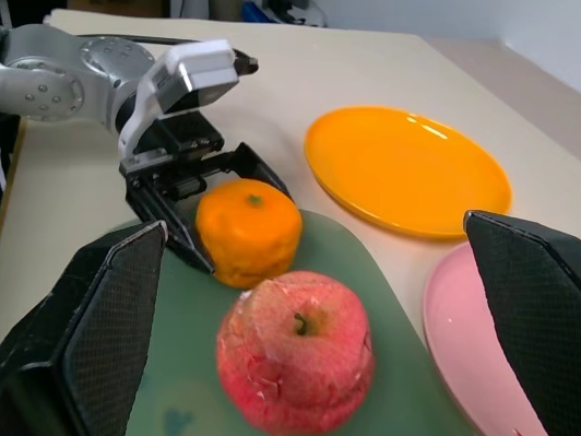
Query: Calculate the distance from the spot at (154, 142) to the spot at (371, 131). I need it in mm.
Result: 269 millimeters
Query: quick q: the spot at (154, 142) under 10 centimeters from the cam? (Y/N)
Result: N
